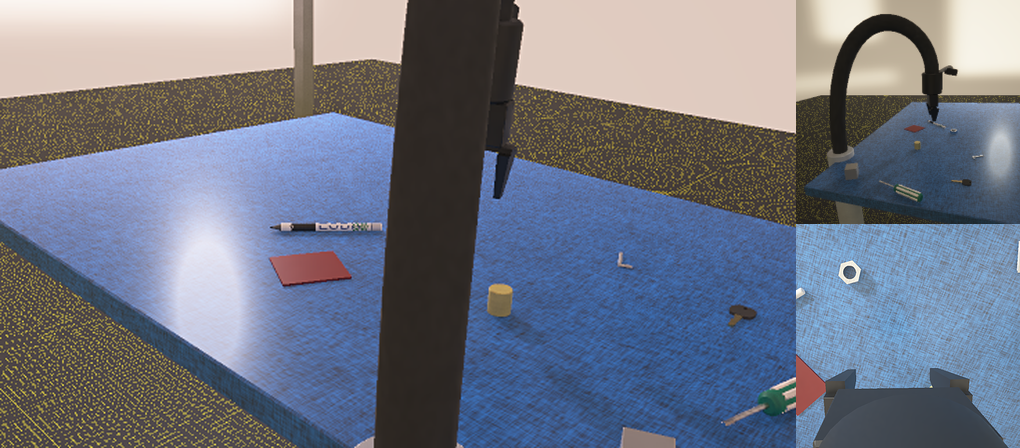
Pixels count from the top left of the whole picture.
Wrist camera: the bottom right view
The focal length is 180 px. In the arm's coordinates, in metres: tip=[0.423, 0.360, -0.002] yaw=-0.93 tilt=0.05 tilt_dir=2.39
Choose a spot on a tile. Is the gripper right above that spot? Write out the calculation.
Tile: at (796, 385)
Where the gripper would land: (892, 346)
Gap right in the image ≈ -0.144 m
Gap up in the image ≈ -0.060 m
Image right, in the arm's axes = (cos(yaw), sin(yaw)) = (cos(-0.93), sin(-0.93)) = (0.598, -0.802)
Image up, in the arm's axes = (-sin(yaw), cos(yaw)) = (0.802, 0.598)
Move = gap right × image right + gap up × image up = -0.144 × (0.598, -0.802) + (-0.060) × (0.802, 0.598) = (-0.134, 0.080) m
Target = tip + move = (0.423, 0.360) + (-0.134, 0.080) = (0.289, 0.440) m
Length of the move = √((-0.134)² + 0.080²) = 0.156 m
Lined up (within 0.02 m)? 0.156 ≥ 0.02, so no
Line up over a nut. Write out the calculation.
Nut: at (843, 271)
Where the gripper would land: (892, 346)
Gap right in the image ≈ -0.062 m
Gap up in the image ≈ 0.101 m
Image right, in the arm's axes = (cos(yaw), sin(yaw)) = (cos(-0.93), sin(-0.93)) = (0.598, -0.802)
Image up, in the arm's axes = (-sin(yaw), cos(yaw)) = (0.802, 0.598)
Move = gap right × image right + gap up × image up = -0.062 × (0.598, -0.802) + 0.101 × (0.802, 0.598) = (0.044, 0.110) m
Target = tip + move = (0.423, 0.360) + (0.044, 0.110) = (0.467, 0.470) m
Length of the move = √(0.044² + 0.110²) = 0.118 m
Lined up already (within 0.02 m)? 0.118 ≥ 0.02, so no
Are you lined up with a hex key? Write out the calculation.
Hex key: at (1019, 260)
Where the gripper would land: (892, 346)
Gap right in the image ≈ 0.159 m
Gap up in the image ≈ 0.112 m
Image right, in the arm's axes = (cos(yaw), sin(yaw)) = (cos(-0.93), sin(-0.93)) = (0.598, -0.802)
Image up, in the arm's axes = (-sin(yaw), cos(yaw)) = (0.802, 0.598)
Move = gap right × image right + gap up × image up = 0.159 × (0.598, -0.802) + 0.112 × (0.802, 0.598) = (0.185, -0.061) m
Target = tip + move = (0.423, 0.360) + (0.185, -0.061) = (0.608, 0.299) m
Length of the move = √(0.185² + (-0.061)²) = 0.195 m
Lined up (within 0.02 m)? 0.195 ≥ 0.02, so no
